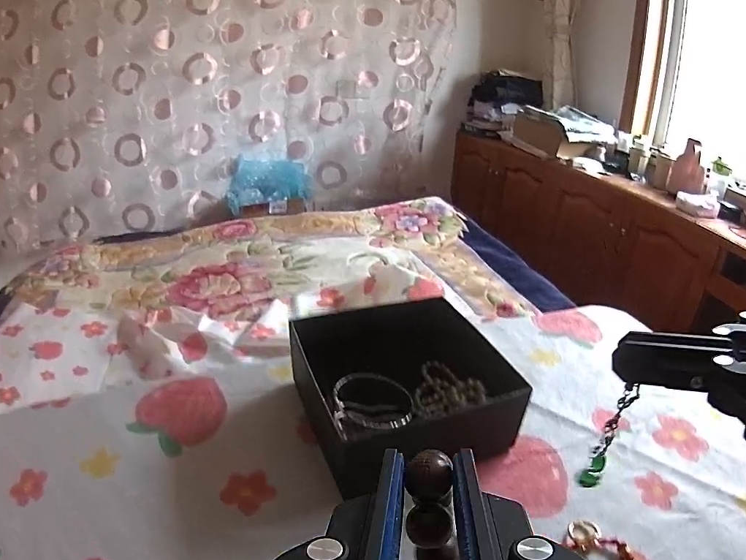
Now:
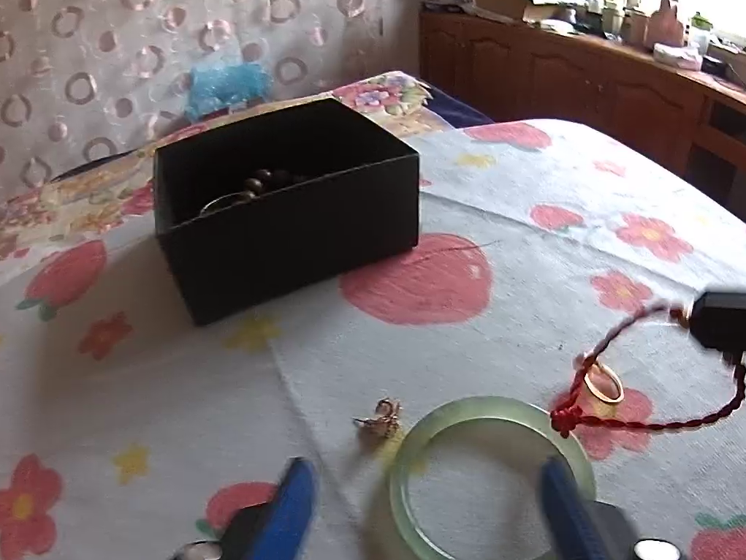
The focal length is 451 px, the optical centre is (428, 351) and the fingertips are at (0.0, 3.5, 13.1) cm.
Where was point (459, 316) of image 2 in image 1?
[547, 512]
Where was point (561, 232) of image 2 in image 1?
[614, 437]
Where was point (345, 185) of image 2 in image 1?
[479, 413]
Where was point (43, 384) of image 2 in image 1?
[185, 525]
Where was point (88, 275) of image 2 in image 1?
[210, 418]
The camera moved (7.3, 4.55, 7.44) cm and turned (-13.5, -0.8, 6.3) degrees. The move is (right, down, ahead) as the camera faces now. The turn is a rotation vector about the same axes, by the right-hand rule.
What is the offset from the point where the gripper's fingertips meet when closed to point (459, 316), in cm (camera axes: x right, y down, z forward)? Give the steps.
Same point in image 1: (547, 512)
Lens distortion: too large to triangulate
Depth: about 20.8 cm
Right of the camera = (x - centre x) * depth / focal length = (459 - 428) * 20.8 / 451 = 1.4 cm
Down from the camera = (y - centre y) * depth / focal length = (316 - 351) * 20.8 / 451 = -1.6 cm
From the fingertips = (right, down, depth) - fingertips = (1.4, -1.6, 20.8) - (0.0, 3.5, 13.1) = (1.4, -5.1, 7.7) cm
Would the fingertips close on that exact spot? no
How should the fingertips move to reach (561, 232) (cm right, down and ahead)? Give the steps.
Same point in image 1: (614, 437)
Lens distortion: too large to triangulate
Depth: about 26.0 cm
Right of the camera: about 8.1 cm
Down from the camera: about -7.3 cm
From the fingertips = (right, down, depth) - fingertips = (8.1, -7.3, 26.0) - (0.0, 3.5, 13.1) = (8.1, -10.8, 12.9) cm
Would the fingertips close on that exact spot? no
